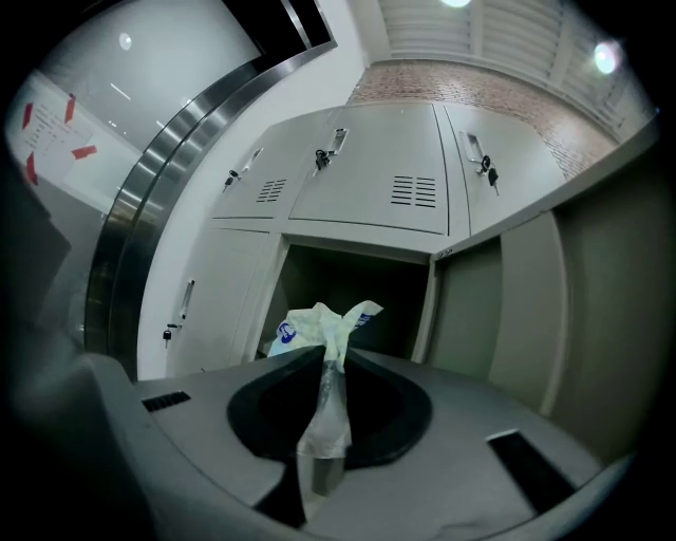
1. Does the camera see the spot at pixel (208, 206) at a greater distance than the spot at pixel (323, 157)?
yes
2. Is the spot at pixel (361, 200) or the spot at pixel (473, 262) the nearer one?
the spot at pixel (473, 262)
3. If I'm looking through this camera, how far away is the spot at pixel (361, 184), in inches?
10.0 in
4. I want to know how far the spot at pixel (238, 275) is from the camera. In inches, please.
11.1 in
5. Report the depth value at the spot at pixel (341, 181). In inches, please.
10.6 in
6. How far is the spot at pixel (341, 181) away from the spot at pixel (361, 200), in inches?
2.5 in
